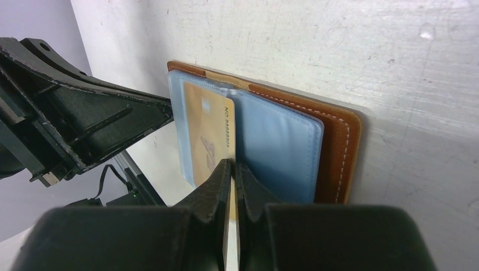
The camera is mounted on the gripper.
the tan-gold credit card left-right relation to gripper ... left
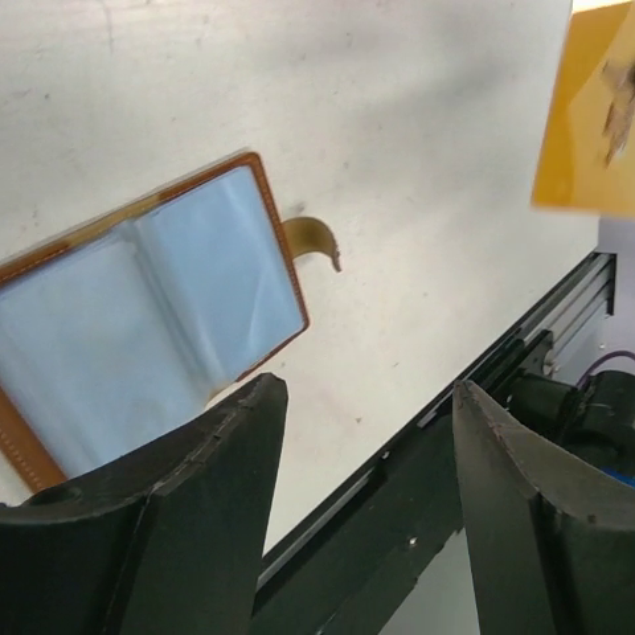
the gold card left-right relation to gripper ... right
